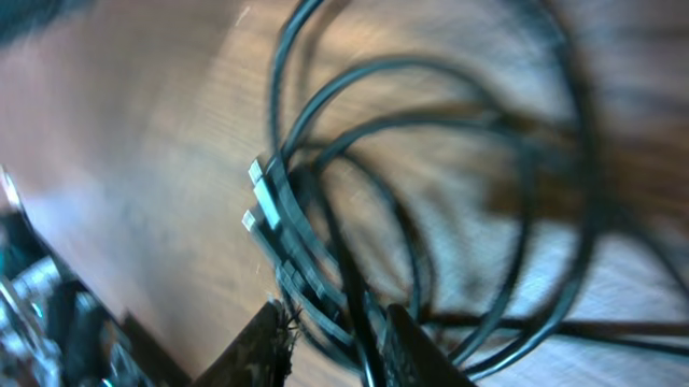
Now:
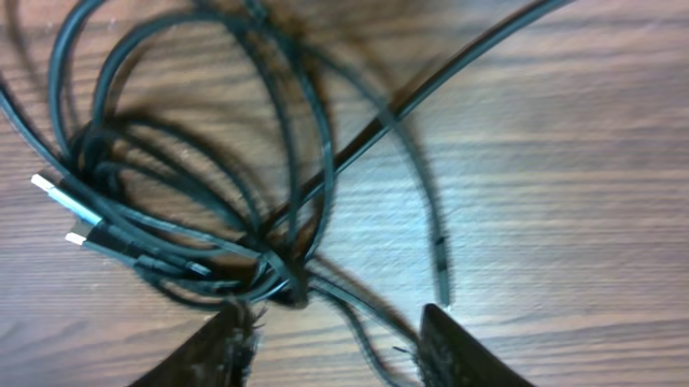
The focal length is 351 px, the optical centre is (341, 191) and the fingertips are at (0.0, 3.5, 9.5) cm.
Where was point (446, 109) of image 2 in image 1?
out of view
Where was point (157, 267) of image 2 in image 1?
[296, 278]
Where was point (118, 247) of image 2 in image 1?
[276, 246]
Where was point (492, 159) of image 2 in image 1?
out of view
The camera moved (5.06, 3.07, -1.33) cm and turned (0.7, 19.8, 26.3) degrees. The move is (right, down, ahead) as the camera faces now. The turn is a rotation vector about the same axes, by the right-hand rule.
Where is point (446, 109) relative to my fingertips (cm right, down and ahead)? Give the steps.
In image 1: out of view, so can't triangulate
Estimated depth ≈ 12.0 cm
Right of the camera = (x − centre x) × depth / focal length = (446 − 341) × 12.0 / 351 = 3.6 cm
Down from the camera = (y − centre y) × depth / focal length = (109 − 191) × 12.0 / 351 = -2.8 cm
Offset = (right, down, depth) − fingertips = (3.6, -2.8, 12.0) − (0.0, 3.5, 9.5) = (3.6, -6.3, 2.5) cm
Between the fingers? no
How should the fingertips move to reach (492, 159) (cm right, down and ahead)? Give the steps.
In image 1: out of view, so can't triangulate
Estimated depth ≈ 12.8 cm
Right of the camera = (x − centre x) × depth / focal length = (492 − 341) × 12.8 / 351 = 5.5 cm
Down from the camera = (y − centre y) × depth / focal length = (159 − 191) × 12.8 / 351 = -1.2 cm
Offset = (right, down, depth) − fingertips = (5.5, -1.2, 12.8) − (0.0, 3.5, 9.5) = (5.5, -4.7, 3.3) cm
Between the fingers? no
